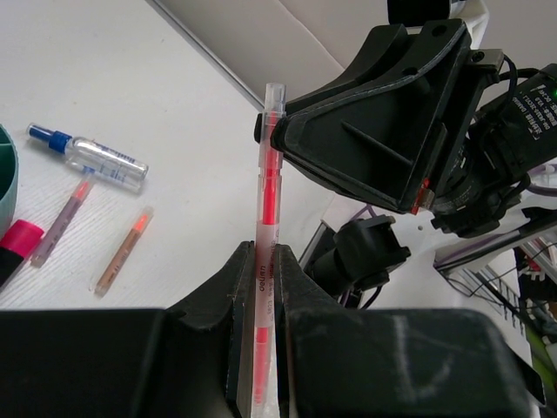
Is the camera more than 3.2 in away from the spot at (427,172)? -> Yes
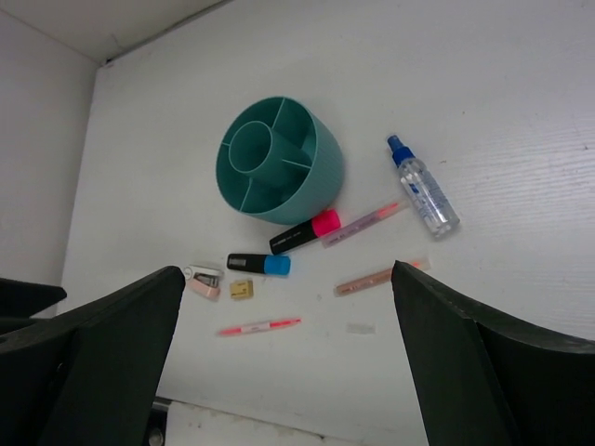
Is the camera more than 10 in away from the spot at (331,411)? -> Yes
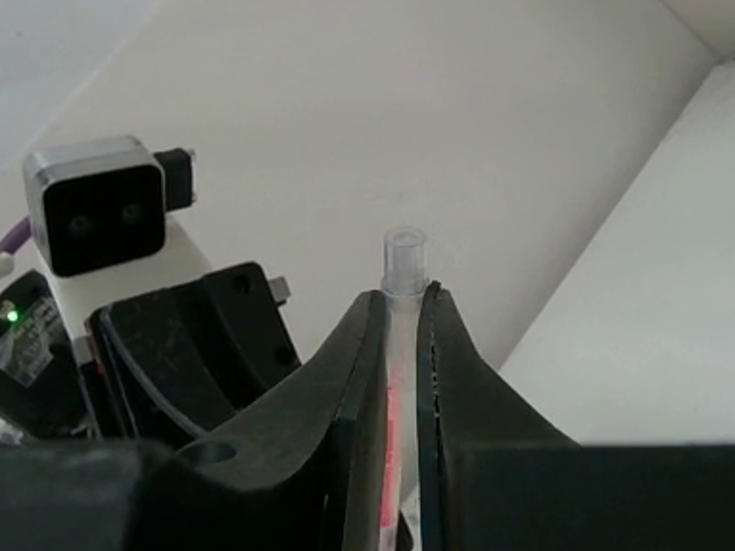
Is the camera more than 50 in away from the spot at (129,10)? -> No
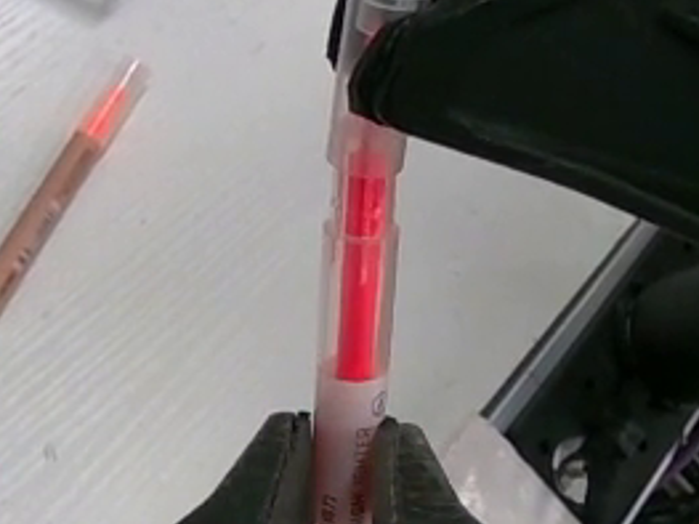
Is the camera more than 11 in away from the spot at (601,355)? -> Yes
